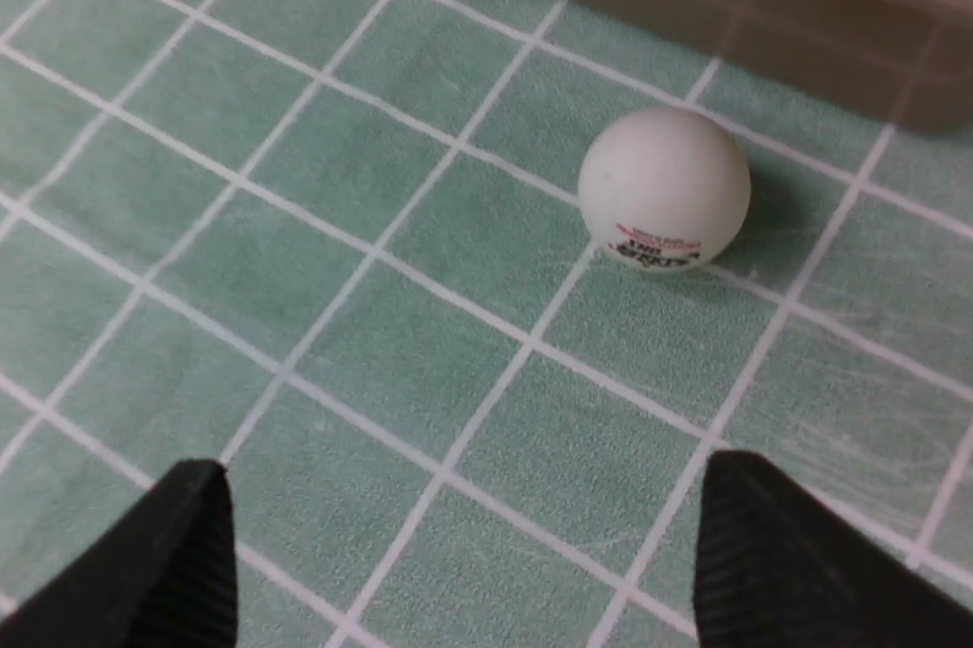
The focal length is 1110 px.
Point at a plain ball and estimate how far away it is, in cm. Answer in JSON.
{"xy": [666, 173], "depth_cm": 25.1}
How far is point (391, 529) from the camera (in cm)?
25.7
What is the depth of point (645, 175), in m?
0.25
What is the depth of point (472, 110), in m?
0.31
